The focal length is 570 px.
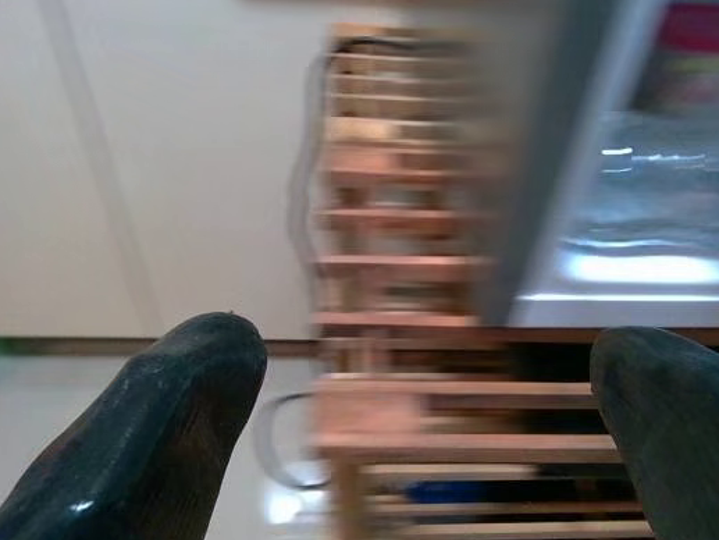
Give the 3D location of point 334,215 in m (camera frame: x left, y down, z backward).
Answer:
(0.016, -0.036, -0.376)

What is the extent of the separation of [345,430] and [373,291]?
108 mm

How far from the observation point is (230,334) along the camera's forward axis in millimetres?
89

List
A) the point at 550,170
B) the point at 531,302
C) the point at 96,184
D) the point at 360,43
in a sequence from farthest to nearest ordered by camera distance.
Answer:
the point at 96,184 → the point at 360,43 → the point at 531,302 → the point at 550,170

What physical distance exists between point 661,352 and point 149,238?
819 millimetres

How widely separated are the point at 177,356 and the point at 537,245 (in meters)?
0.21

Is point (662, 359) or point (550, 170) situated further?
point (550, 170)

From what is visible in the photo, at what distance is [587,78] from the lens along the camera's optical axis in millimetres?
206

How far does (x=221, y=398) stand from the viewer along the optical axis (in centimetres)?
8.1

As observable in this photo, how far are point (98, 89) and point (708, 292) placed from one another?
2.196 ft

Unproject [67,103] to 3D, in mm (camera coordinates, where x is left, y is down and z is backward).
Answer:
(349, -199, -696)

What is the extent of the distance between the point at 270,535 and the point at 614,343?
0.83 metres

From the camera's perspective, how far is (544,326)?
0.29 metres

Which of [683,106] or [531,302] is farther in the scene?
[683,106]

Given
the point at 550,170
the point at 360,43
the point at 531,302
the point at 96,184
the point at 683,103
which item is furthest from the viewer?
the point at 96,184

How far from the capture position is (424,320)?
1.000 feet

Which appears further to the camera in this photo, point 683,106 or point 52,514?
point 683,106

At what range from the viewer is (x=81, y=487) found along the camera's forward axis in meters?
0.06

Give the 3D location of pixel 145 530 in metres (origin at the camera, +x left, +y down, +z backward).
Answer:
(0.024, 0.029, -0.063)

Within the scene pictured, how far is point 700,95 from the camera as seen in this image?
1.140ft

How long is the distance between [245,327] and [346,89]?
48.7cm

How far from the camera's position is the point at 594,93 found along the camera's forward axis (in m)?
0.21

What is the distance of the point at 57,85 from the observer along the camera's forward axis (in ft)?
2.23
